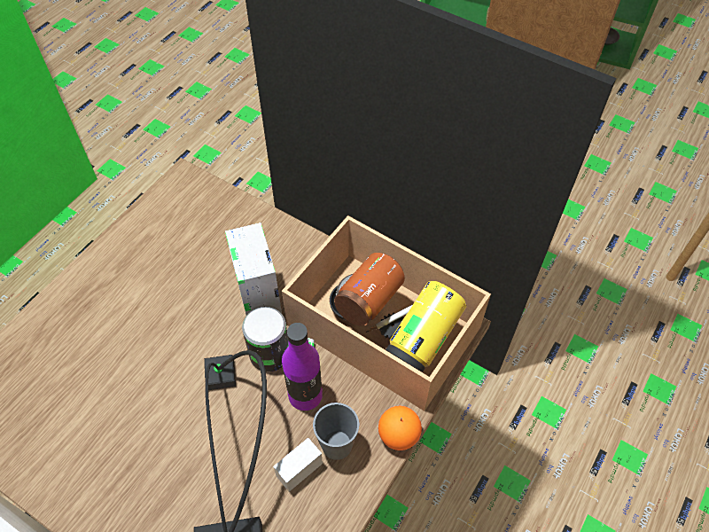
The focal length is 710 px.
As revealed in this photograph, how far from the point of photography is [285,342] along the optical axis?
1.228 meters

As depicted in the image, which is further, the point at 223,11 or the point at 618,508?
the point at 223,11

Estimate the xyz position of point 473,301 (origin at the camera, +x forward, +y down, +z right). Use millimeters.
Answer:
(1262, 64, 212)

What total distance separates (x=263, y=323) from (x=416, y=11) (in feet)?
2.033

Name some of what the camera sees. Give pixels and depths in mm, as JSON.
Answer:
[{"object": "box", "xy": [253, 268], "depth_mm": 1187}, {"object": "jar", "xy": [426, 325], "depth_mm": 1164}]

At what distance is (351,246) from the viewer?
138.1 cm

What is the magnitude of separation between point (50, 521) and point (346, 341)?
549 millimetres

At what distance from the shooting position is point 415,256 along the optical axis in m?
1.270

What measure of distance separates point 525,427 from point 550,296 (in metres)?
0.452

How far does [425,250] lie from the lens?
1.819m

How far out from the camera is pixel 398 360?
3.785 feet

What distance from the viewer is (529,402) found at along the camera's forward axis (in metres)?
2.038

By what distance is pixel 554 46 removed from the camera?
8.100 feet

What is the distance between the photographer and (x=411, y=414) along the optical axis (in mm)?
1165

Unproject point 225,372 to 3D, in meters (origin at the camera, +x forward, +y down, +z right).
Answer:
(1.243, 0.187, -0.225)

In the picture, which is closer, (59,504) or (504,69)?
(59,504)

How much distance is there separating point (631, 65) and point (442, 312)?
2084mm

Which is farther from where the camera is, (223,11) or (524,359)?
(223,11)
